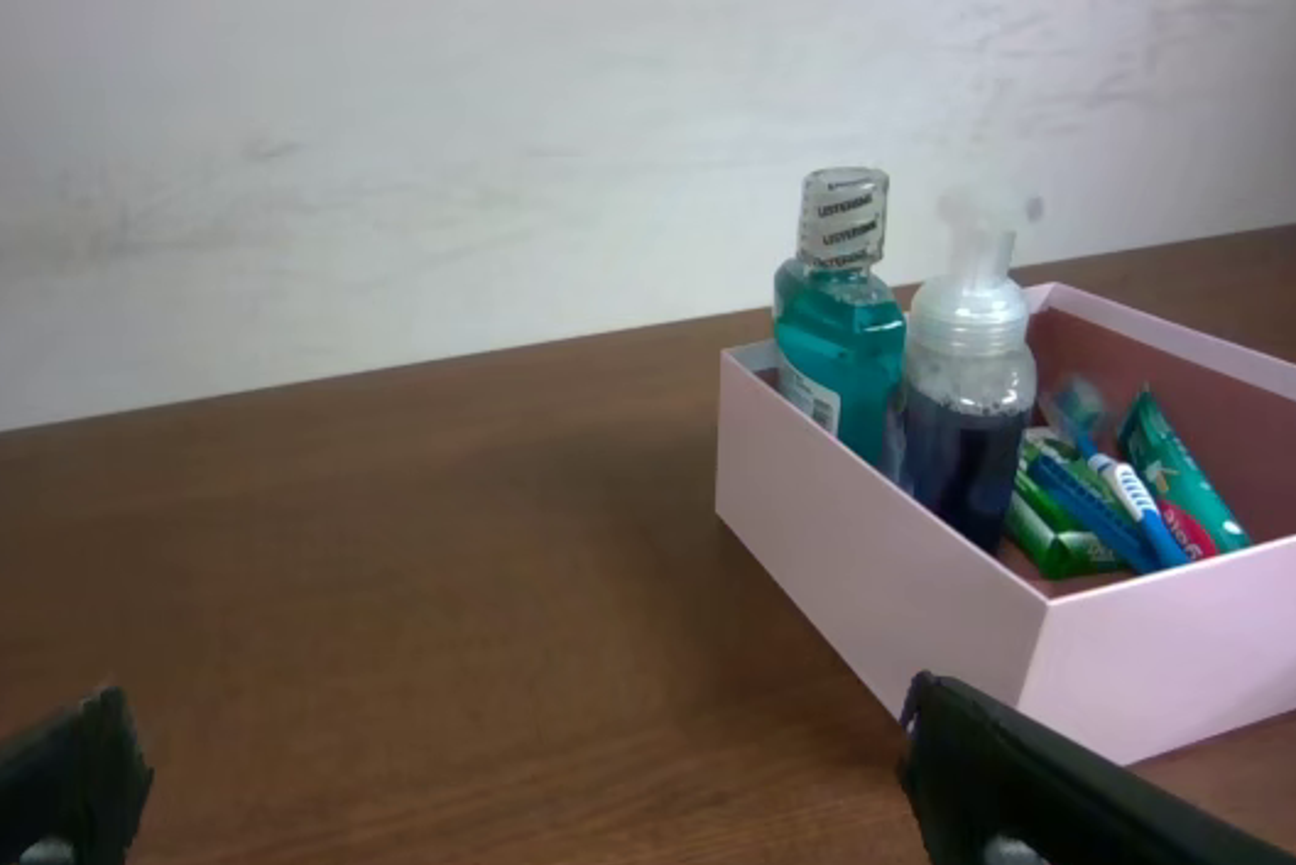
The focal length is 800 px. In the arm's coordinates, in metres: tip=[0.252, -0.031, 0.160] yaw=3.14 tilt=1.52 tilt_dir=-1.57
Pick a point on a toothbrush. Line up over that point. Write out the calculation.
Toothbrush: pixel (1071, 407)
Going straight down, the gripper lands: below the image
Offset right in the image ≈ 0.265 m
Offset up in the image ≈ 0.290 m
Image right, in the arm's axes = (cos(yaw), sin(yaw)) = (cos(3.14), sin(3.14)) = (-1.000, 0.002)
Image up, in the arm's axes = (-sin(yaw), cos(yaw)) = (-0.002, -1.000)
Move = offset right × image right + offset up × image up = 0.265 × (-1.000, 0.002) + 0.290 × (-0.002, -1.000) = (-0.266, -0.289) m
Target = tip + move = (0.252, -0.031) + (-0.266, -0.289) = (-0.014, -0.320) m
Distance to move = √((-0.266)² + (-0.289)²) = 0.393 m
Lined up already (within 0.02 m)? 0.393 ≥ 0.02, so no
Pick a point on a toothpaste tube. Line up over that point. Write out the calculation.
Toothpaste tube: pixel (1196, 513)
Going straight down, the gripper lands: below the image
Offset right in the image ≈ 0.265 m
Offset up in the image ≈ 0.202 m
Image right, in the arm's axes = (cos(yaw), sin(yaw)) = (cos(3.14), sin(3.14)) = (-1.000, 0.002)
Image up, in the arm's axes = (-sin(yaw), cos(yaw)) = (-0.002, -1.000)
Move = offset right × image right + offset up × image up = 0.265 × (-1.000, 0.002) + 0.202 × (-0.002, -1.000) = (-0.265, -0.201) m
Target = tip + move = (0.252, -0.031) + (-0.265, -0.201) = (-0.013, -0.232) m
Distance to move = √((-0.265)² + (-0.201)²) = 0.333 m
Lined up already (within 0.02 m)? 0.333 ≥ 0.02, so no
